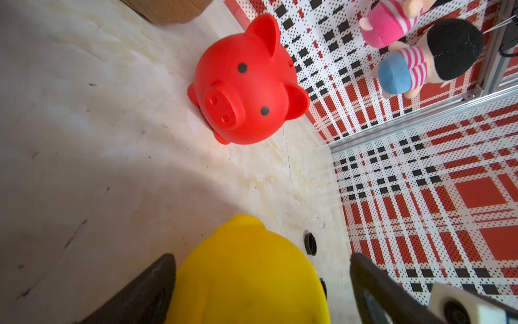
<question>hmm, the red piggy bank @ (x=245, y=91)... left of my hand or right?</question>
<answer>left</answer>
<question>Looking at the wrist feed, should the fingers be moved up or down to point at the red piggy bank @ (x=245, y=91)?</question>
<answer>up</answer>
